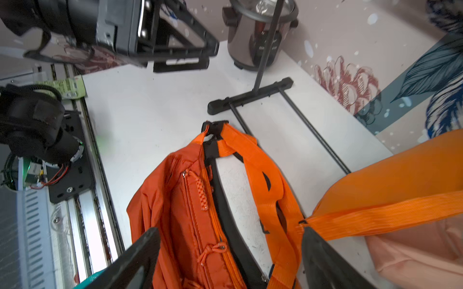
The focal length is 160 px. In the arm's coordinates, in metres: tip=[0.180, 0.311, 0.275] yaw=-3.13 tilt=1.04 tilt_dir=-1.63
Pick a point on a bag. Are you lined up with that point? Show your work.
Bag: at (179, 201)
Where the gripper would land if lowered straight down: (215, 248)
Gap right in the picture ≈ -0.073 m
Gap up in the picture ≈ 0.071 m
Picture right, in the arm's axes = (cos(yaw), sin(yaw)) = (cos(-3.13), sin(-3.13)) = (-1.000, -0.012)
Picture up, in the arm's axes = (-sin(yaw), cos(yaw)) = (0.012, -1.000)
Move = gap right × picture right + gap up × picture up = -0.073 × (-1.000, -0.012) + 0.071 × (0.012, -1.000) = (0.074, -0.070) m
Target = tip + move = (0.180, 0.311) + (0.074, -0.070) = (0.254, 0.241) m
Length of the move = √(0.074² + (-0.070)²) = 0.102 m
Lined up (within 0.02 m)? 0.102 ≥ 0.02, so no
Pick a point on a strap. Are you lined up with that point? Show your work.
Strap: at (383, 219)
Where the gripper would land if lowered straight down: (215, 248)
Gap right in the picture ≈ 0.173 m
Gap up in the picture ≈ 0.023 m
Picture right, in the arm's axes = (cos(yaw), sin(yaw)) = (cos(-3.13), sin(-3.13)) = (-1.000, -0.012)
Picture up, in the arm's axes = (-sin(yaw), cos(yaw)) = (0.012, -1.000)
Move = gap right × picture right + gap up × picture up = 0.173 × (-1.000, -0.012) + 0.023 × (0.012, -1.000) = (-0.173, -0.025) m
Target = tip + move = (0.180, 0.311) + (-0.173, -0.025) = (0.007, 0.286) m
Length of the move = √((-0.173)² + (-0.025)²) = 0.175 m
Lined up (within 0.02 m)? 0.175 ≥ 0.02, so no
